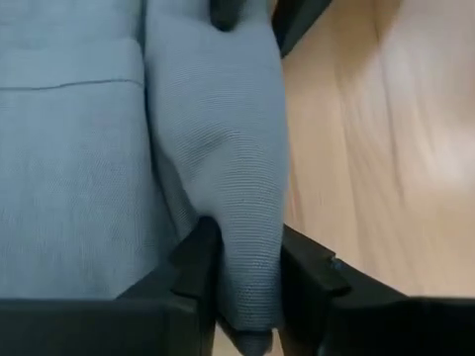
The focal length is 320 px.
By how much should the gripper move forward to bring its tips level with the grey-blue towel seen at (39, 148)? Approx. 8 mm.
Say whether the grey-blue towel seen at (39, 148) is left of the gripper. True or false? true
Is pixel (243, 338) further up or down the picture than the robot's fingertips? Down.
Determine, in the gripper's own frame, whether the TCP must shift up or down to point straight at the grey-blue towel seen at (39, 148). Up.
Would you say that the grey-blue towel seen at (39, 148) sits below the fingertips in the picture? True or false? False.
